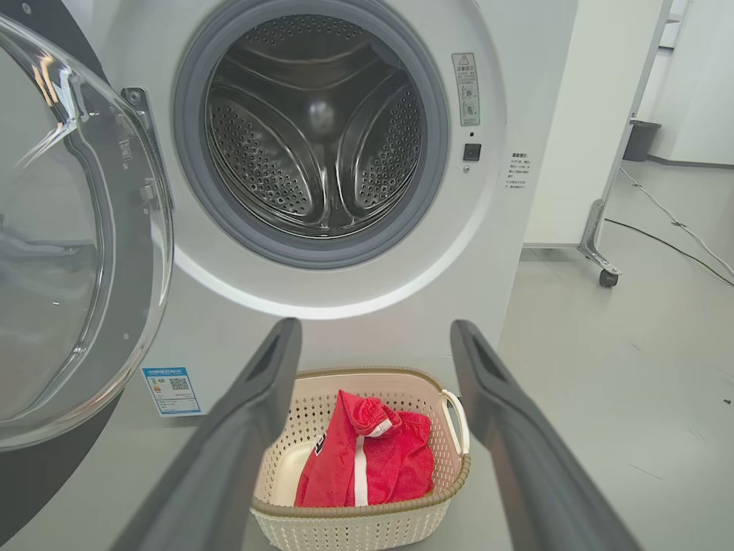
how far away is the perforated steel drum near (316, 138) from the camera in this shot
0.81 metres.
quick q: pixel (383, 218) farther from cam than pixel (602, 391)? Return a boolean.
False
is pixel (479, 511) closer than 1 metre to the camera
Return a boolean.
True
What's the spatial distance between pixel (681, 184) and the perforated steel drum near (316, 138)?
2.76 metres.
